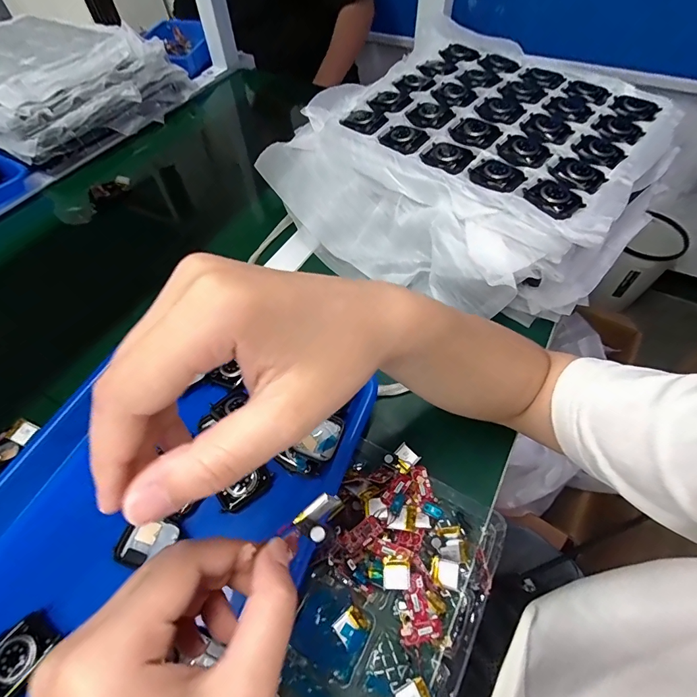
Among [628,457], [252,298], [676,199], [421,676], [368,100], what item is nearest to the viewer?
[252,298]

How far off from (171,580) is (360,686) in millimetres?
197

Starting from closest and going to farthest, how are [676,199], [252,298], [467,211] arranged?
[252,298] → [467,211] → [676,199]

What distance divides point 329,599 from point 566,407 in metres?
0.218

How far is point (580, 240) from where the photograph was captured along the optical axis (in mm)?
323

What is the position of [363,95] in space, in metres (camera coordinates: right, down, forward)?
(0.017, -0.288, 0.447)

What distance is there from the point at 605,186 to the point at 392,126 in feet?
0.706

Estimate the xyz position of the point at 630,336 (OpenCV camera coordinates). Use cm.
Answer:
(61.1, -2.5, 85.1)

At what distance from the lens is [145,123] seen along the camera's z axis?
0.657 m

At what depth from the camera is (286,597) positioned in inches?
5.97

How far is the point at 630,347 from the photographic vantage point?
2.806ft

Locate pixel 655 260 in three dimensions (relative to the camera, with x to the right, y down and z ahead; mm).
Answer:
(734, -211, 938)

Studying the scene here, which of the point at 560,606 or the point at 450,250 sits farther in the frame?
the point at 450,250

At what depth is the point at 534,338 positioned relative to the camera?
1.389ft

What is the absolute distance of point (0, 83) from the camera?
556mm

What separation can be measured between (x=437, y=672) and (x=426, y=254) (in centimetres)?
35.3

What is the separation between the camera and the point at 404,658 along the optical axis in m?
0.268

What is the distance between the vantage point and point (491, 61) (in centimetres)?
46.2

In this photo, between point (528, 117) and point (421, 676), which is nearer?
point (421, 676)

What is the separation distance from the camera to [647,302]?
111.4 centimetres

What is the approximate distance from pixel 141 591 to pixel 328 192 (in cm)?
39.6

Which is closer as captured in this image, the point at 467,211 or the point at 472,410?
the point at 472,410

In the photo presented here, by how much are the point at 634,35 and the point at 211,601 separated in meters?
1.067
